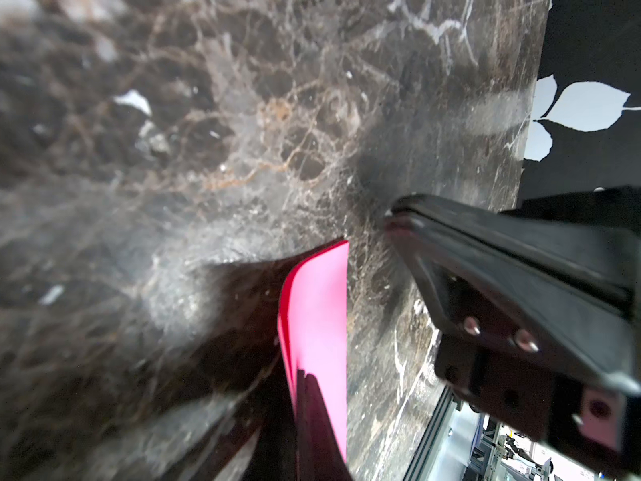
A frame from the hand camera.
1. Looking at this photo, what's the depth of the spot at (x=548, y=111)? Roughly is fine.
Roughly 52 cm from the viewpoint.
2. Please identify which of the spot at (x=423, y=448) and the spot at (x=516, y=370) is nearest the camera.
That would be the spot at (x=516, y=370).
3. For this image, determine the depth of the spot at (x=402, y=430). Roughly is fine.
23 cm.
4. camera to the spot at (x=324, y=289) distance pls
Roughly is fine.
10 cm from the camera.
5. Along the viewing direction, how far away is the spot at (x=319, y=218)? Roughly is fine.
Close to 10 cm.
6. Camera distance of the spot at (x=585, y=296)? Roughly is fine.
Approximately 9 cm.
